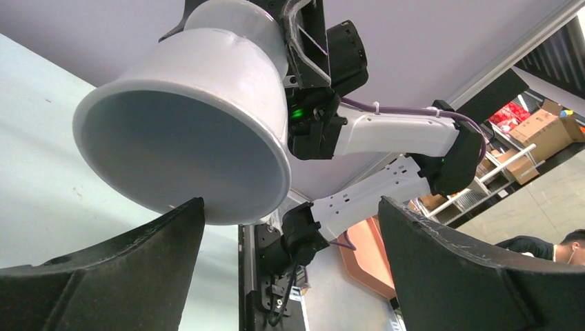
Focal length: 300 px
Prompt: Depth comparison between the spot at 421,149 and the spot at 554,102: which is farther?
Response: The spot at 554,102.

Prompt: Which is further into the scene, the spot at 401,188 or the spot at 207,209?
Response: The spot at 401,188.

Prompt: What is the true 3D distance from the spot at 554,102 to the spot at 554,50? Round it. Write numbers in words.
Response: Fifty-one centimetres.

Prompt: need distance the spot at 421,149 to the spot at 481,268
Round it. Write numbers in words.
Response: Thirty-eight centimetres.

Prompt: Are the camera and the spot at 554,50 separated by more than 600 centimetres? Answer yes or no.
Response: No.

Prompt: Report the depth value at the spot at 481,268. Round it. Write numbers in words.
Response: Seven centimetres.

